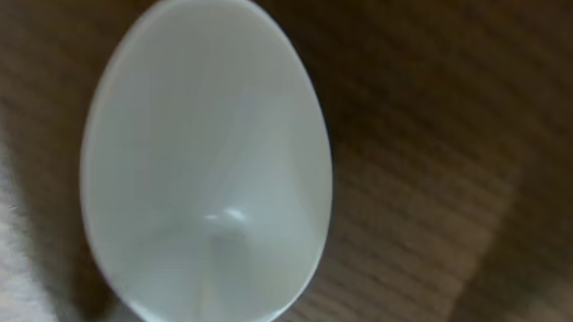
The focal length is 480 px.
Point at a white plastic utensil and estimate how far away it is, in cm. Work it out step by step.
Pixel: (207, 148)
Edges: (89, 241), (327, 229)
Span in pixels = sqrt((327 - 89)^2 + (241 - 229)^2) = 238 px
True span: about 3.9 cm
Distance from the camera = focal length * true span / span in pixels = 480 * 3.9 / 238 = 7.9 cm
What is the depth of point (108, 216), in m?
0.078
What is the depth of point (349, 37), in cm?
7.1
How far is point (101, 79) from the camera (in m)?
0.074
